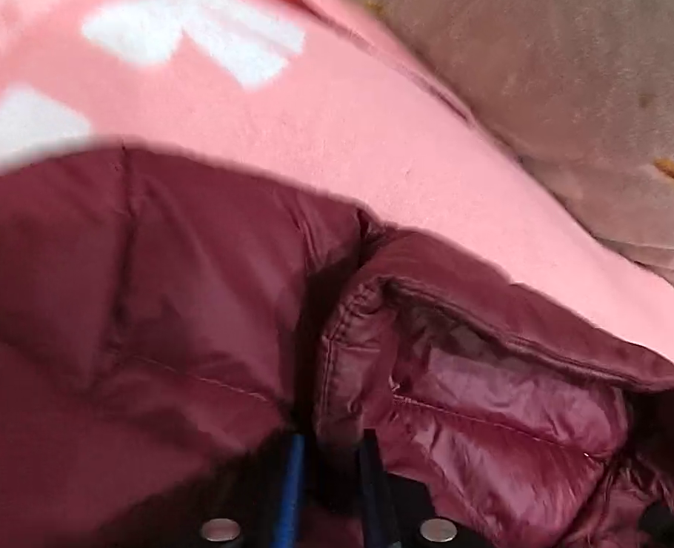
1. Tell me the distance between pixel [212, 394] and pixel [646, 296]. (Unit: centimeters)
42.2cm
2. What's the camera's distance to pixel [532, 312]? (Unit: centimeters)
15.0cm
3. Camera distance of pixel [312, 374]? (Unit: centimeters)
13.0cm
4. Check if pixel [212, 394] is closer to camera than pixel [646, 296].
yes
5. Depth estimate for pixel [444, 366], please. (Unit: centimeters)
15.5cm
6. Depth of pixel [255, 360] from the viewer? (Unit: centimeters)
12.2cm
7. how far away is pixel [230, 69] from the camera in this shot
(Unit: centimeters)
18.6cm
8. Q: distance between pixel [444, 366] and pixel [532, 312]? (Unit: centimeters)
3.7cm
